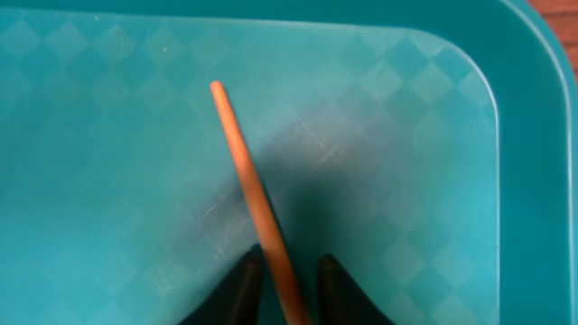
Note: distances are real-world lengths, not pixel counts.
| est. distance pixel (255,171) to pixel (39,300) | 3.4 inches |
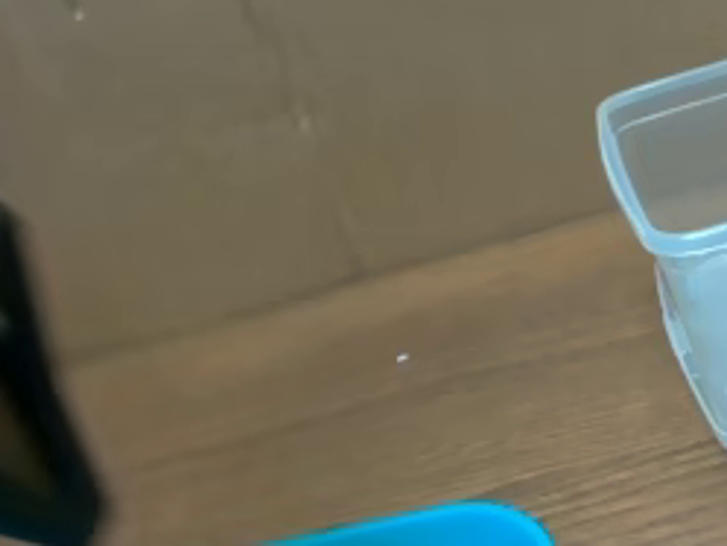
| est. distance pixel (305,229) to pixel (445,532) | 12.5 inches |
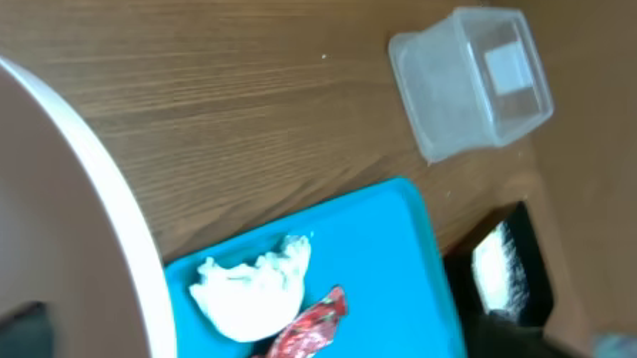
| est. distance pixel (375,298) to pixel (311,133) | 7.6 inches |
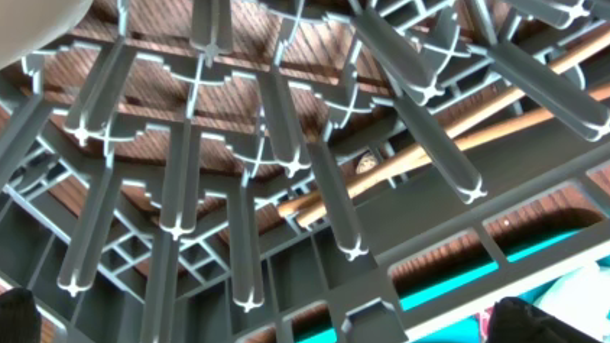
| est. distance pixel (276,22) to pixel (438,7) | 3.0 inches |
